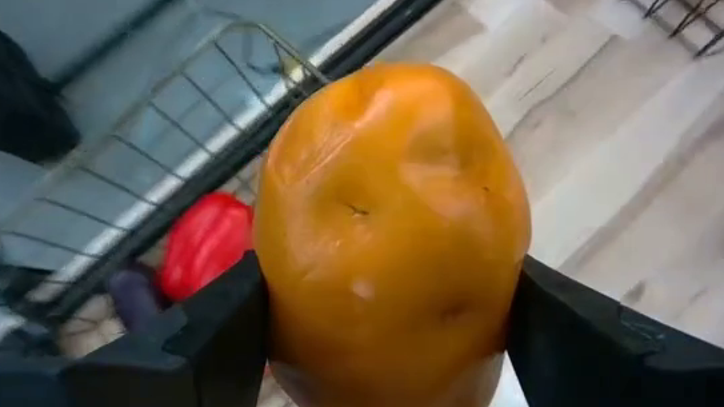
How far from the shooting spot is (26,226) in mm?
1300

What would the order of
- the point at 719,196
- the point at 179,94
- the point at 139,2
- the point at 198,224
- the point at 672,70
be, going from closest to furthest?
1. the point at 198,224
2. the point at 719,196
3. the point at 672,70
4. the point at 179,94
5. the point at 139,2

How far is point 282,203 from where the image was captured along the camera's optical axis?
0.085 meters

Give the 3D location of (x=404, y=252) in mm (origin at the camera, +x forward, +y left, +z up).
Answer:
(79, -8, -9)

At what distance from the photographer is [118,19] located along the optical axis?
1.477 m

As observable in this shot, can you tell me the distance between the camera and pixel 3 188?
1.349m

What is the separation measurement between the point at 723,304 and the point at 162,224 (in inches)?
16.72

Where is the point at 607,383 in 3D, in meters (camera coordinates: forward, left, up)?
(0.067, -0.037, -0.027)

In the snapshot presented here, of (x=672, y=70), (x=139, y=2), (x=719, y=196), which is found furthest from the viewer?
(x=139, y=2)

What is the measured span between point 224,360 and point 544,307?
5.8 centimetres

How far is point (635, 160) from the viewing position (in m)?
0.339

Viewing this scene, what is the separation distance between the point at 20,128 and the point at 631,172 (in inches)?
57.13

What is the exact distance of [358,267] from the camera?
0.080m

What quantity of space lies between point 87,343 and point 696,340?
40.8 cm

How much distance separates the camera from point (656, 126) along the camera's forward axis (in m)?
0.344

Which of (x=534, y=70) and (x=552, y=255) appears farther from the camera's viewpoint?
(x=534, y=70)

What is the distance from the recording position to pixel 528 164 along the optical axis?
347 mm

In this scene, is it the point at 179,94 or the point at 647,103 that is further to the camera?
the point at 179,94

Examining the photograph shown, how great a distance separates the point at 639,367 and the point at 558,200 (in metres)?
0.301

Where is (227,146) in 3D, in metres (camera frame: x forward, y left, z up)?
(0.360, 0.114, 0.049)

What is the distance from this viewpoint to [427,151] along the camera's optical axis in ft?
0.268

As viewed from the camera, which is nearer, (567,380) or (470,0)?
(567,380)

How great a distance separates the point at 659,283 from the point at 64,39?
1841 mm
